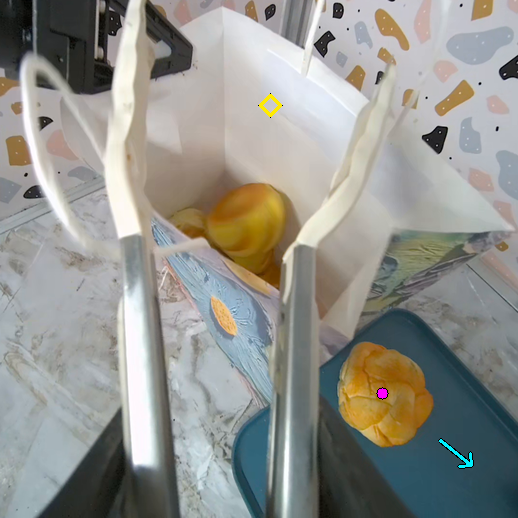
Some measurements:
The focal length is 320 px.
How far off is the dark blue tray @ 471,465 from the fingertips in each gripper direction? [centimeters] 24.5 cm to the right, 25.4 cm down, 12.1 cm forward
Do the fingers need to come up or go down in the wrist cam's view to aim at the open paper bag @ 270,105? Up
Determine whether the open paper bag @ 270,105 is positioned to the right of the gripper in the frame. Yes
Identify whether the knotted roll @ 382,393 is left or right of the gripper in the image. Right
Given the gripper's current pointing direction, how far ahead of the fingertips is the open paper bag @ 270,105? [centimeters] 19.5 cm
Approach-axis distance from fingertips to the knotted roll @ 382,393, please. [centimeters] 14.6 cm
